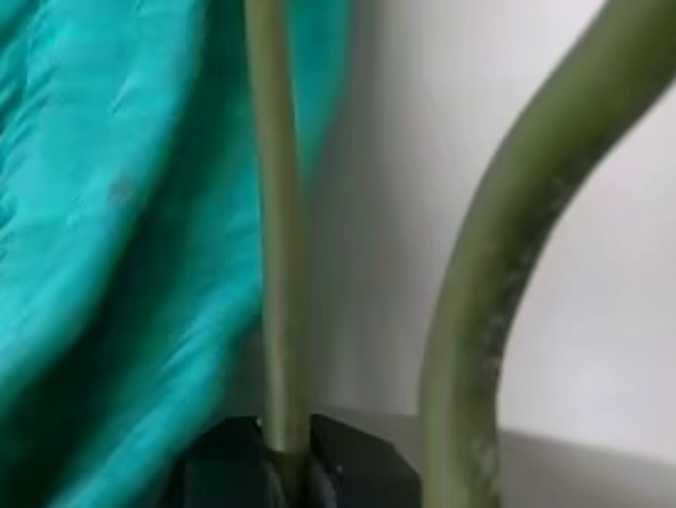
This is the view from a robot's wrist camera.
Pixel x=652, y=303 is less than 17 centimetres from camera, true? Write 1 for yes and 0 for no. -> 1
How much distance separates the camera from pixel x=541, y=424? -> 9.0 centimetres
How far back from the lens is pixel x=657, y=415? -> 8.7 centimetres
